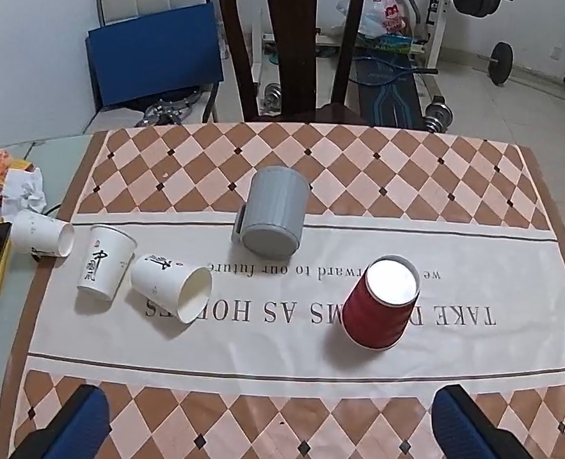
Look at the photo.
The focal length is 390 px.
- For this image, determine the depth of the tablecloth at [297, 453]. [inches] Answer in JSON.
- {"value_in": 14.8}
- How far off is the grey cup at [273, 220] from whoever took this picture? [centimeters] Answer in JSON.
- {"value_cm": 47.0}
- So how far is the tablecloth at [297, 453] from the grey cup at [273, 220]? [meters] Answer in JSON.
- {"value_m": 0.272}
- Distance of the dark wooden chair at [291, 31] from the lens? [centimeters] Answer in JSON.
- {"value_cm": 102.0}
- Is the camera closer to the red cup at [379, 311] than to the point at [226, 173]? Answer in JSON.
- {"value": true}
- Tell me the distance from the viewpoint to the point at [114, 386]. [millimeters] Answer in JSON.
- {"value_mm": 418}
